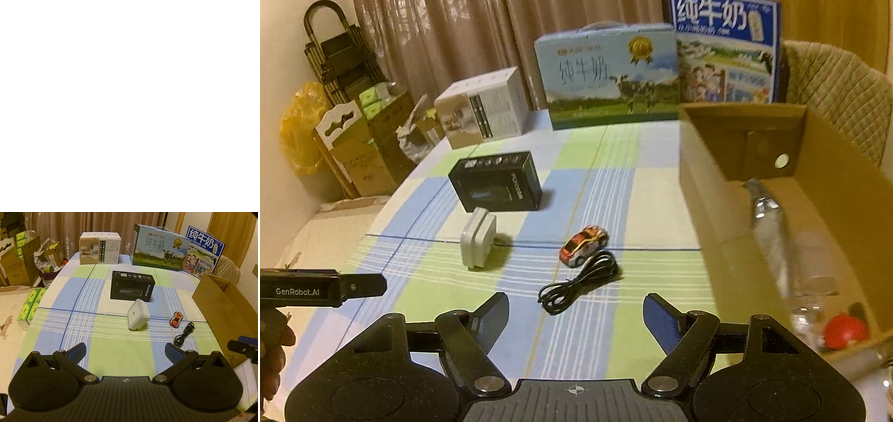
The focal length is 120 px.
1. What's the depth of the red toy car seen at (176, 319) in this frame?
33.9 cm.
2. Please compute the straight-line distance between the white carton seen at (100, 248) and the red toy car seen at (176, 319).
Best guess: 42.1 cm.
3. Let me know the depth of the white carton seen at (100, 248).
About 46.4 cm.
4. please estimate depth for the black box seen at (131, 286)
Roughly 34.7 cm.
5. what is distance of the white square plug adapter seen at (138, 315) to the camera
Close to 29.1 cm.
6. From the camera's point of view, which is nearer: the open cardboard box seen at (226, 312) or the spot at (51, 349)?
It's the spot at (51, 349).
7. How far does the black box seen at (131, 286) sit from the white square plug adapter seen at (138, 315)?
Looks like 10.1 cm.
